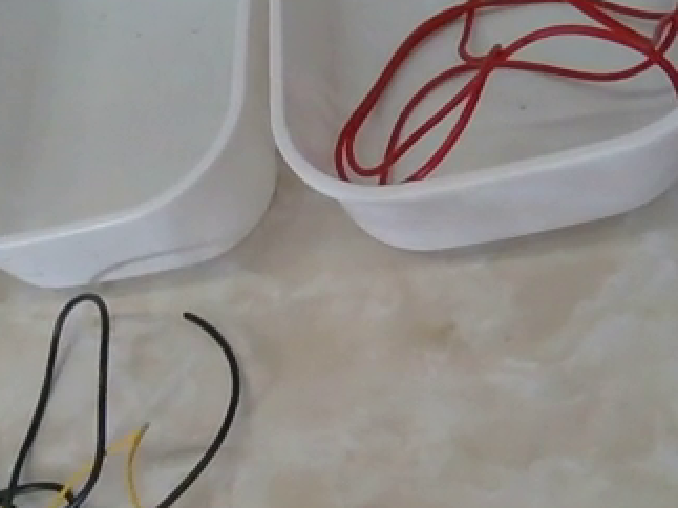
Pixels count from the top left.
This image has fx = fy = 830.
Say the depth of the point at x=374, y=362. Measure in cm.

32.2

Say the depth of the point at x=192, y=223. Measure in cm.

33.0

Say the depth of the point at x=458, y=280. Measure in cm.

32.7

